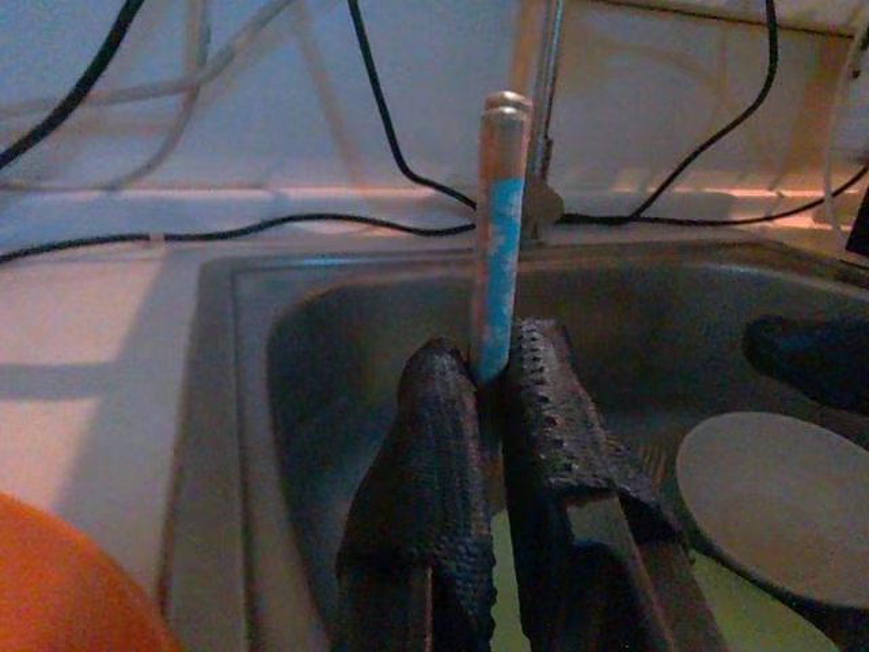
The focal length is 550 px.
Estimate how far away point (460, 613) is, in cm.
5.6
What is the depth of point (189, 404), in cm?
21.6
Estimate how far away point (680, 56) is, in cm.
48.8
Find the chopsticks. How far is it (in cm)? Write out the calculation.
Location: (496, 231)
Edge pixels: (485, 382), (507, 91)
Size in pixels = √((507 − 485)² + (382 − 91)²) = 292 px
Actual size ≈ 4.4 cm
Distance = focal length × actual size / size in pixels = 550 × 4.4 / 292 = 8.3 cm
